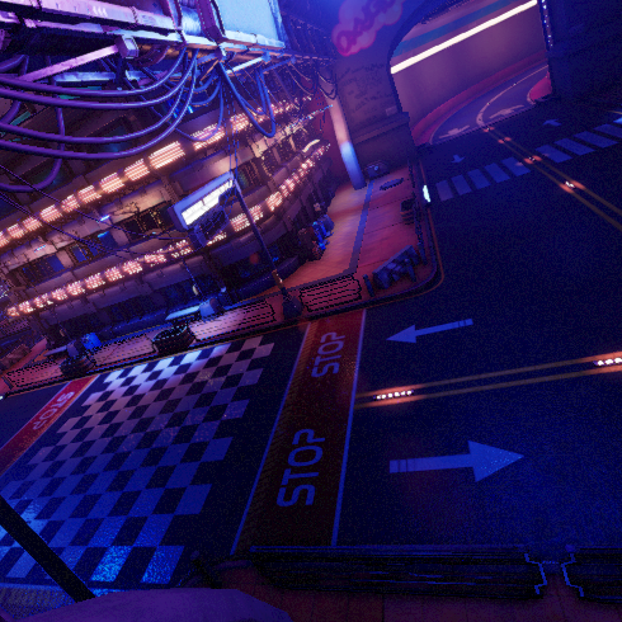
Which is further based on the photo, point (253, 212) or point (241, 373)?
point (253, 212)

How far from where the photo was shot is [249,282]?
2394 centimetres

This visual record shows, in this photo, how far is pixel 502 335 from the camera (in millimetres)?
13112

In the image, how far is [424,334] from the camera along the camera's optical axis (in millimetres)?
14655

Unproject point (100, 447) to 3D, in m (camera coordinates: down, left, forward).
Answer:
(5.56, 8.66, 16.31)

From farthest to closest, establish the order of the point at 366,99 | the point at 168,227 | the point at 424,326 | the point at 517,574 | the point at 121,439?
1. the point at 366,99
2. the point at 168,227
3. the point at 121,439
4. the point at 424,326
5. the point at 517,574

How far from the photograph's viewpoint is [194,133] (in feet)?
64.3

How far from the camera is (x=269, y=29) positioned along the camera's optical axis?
14.1 metres

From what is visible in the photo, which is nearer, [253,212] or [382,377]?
[382,377]

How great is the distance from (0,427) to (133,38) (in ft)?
78.1

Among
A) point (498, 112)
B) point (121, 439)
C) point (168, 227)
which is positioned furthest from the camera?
point (498, 112)

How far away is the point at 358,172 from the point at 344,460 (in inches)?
1187

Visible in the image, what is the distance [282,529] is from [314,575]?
1.60 meters

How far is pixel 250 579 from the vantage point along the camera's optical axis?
9.07 meters

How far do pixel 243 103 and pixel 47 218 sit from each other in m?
15.6

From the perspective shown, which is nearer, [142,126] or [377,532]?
[377,532]

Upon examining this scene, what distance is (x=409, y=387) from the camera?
41.5 ft

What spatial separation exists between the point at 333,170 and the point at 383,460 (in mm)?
36654

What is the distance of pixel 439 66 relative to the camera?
183 feet

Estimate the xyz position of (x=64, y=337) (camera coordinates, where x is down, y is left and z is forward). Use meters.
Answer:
(1.91, 18.62, 29.15)

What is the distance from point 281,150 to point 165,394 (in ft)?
64.9

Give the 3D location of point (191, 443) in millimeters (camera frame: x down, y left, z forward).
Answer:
(4631, 4280, 14289)

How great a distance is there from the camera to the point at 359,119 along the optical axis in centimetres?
3752
